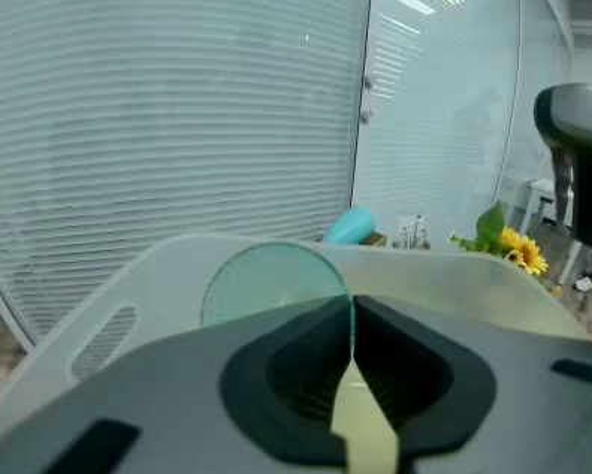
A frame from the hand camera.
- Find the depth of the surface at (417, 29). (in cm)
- Depth: 42.3 centimeters.
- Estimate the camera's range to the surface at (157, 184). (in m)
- Around 0.449 meters.
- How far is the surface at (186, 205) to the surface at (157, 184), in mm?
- The distance is about 74 millimeters.
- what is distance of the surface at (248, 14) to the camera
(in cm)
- Depth: 32.8 centimeters.
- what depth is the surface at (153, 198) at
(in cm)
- I'd estimate 45.8 centimeters.
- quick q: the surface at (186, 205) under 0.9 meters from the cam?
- Yes
